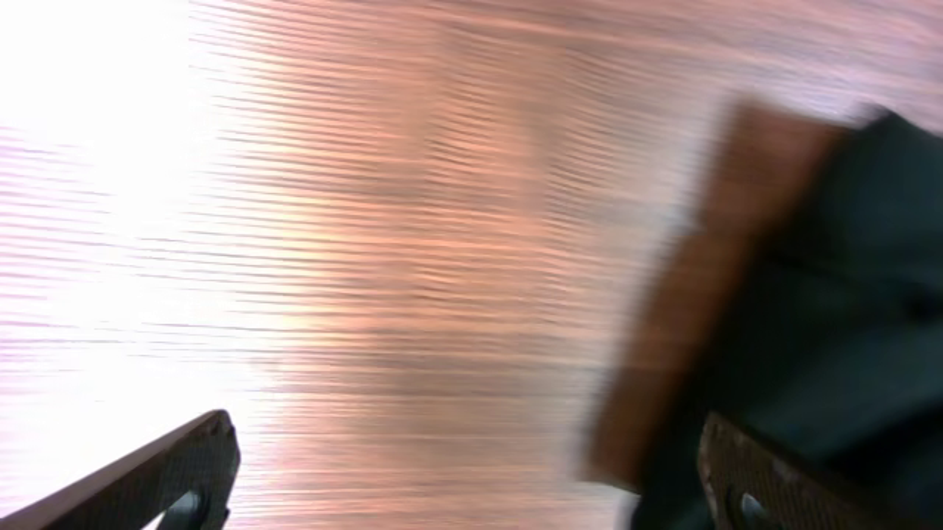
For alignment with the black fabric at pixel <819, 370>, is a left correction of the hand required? No.
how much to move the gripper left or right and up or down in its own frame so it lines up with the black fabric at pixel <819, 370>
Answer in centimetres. right 12.3; down 3.4
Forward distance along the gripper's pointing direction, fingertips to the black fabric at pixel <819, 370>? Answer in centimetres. 6.3
